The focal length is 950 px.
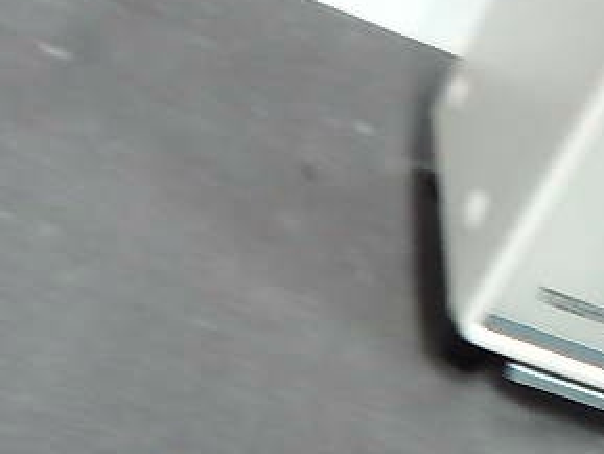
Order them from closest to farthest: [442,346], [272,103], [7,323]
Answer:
[7,323] → [442,346] → [272,103]

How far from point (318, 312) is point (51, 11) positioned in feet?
0.863

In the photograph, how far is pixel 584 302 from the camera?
341 mm

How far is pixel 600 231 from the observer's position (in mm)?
326

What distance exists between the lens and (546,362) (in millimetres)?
353

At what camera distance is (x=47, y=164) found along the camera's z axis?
15.85 inches

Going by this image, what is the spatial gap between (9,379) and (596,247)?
20.0cm

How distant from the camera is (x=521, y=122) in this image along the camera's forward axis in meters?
0.363

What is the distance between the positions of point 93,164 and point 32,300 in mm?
103

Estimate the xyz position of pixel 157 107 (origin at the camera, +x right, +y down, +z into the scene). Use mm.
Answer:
(-73, -60, 485)

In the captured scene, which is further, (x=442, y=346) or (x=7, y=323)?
(x=442, y=346)

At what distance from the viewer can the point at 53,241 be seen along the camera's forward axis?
36.0 centimetres

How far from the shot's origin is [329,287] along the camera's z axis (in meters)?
0.401

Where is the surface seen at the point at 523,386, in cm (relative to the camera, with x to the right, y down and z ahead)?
(9.1, 6.6, 38.8)

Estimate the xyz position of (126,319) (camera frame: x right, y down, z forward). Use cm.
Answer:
(-6.3, 3.3, 33.7)

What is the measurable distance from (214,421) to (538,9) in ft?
0.698

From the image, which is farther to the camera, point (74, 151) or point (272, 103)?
point (272, 103)

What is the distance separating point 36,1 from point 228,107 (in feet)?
0.421

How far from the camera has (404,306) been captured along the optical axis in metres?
0.408

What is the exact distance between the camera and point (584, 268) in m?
0.334

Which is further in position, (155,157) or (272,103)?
(272,103)

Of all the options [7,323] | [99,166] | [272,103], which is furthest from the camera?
[272,103]

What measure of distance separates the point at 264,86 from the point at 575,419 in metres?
0.270
